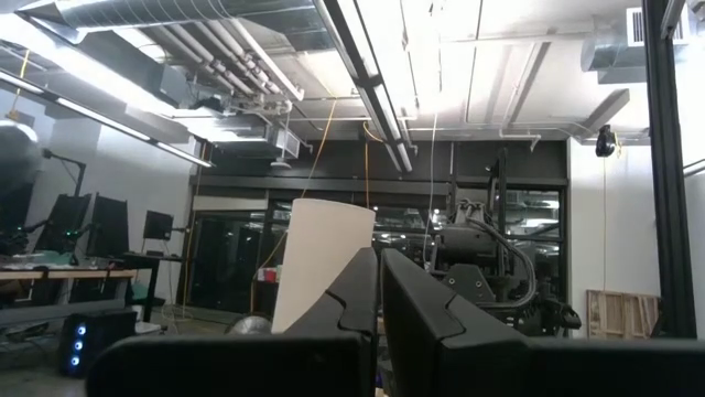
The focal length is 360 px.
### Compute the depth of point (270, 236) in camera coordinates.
488.2 centimeters

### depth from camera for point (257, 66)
331.8 centimeters

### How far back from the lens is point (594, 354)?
3.5 centimeters

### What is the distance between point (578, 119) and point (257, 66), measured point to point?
347.1 centimeters

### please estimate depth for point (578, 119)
392.7 centimeters

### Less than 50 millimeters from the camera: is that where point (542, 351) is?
Yes

